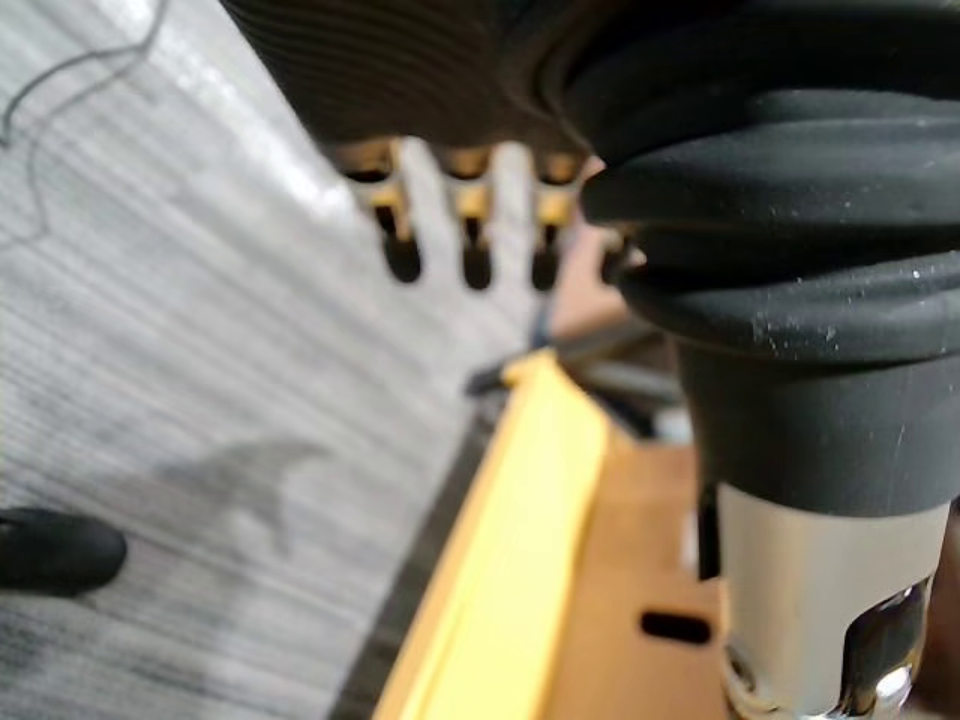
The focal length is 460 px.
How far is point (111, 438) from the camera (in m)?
0.481
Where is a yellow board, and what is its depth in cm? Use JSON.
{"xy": [474, 660], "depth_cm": 47.0}
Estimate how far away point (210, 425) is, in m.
0.541
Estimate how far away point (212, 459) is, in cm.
53.5
